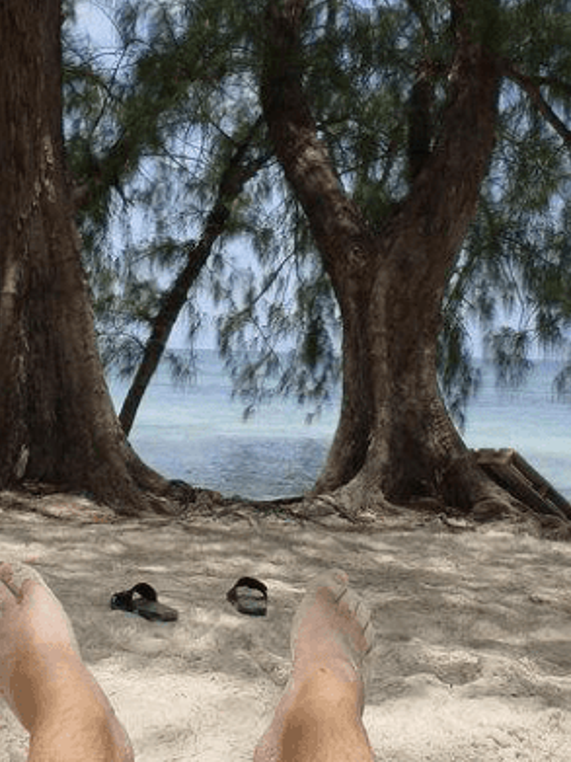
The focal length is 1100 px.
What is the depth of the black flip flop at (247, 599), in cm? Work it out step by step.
Endpoints: (226, 596), (268, 596)
Real size ~ 9.5 cm
Apparent size = 268 - 226 = 42 px
Distance from the camera = focal length * real size / apparent size = 1100 * 9.5 / 42 = 248.8 cm
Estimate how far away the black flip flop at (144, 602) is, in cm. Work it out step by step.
Endpoints: (111, 596), (178, 616)
Real size ~ 15.2 cm
Apparent size = sqrt((178 - 111)**2 + (616 - 596)**2) = 70 px
Distance from the camera = focal length * real size / apparent size = 1100 * 15.2 / 70 = 238.9 cm
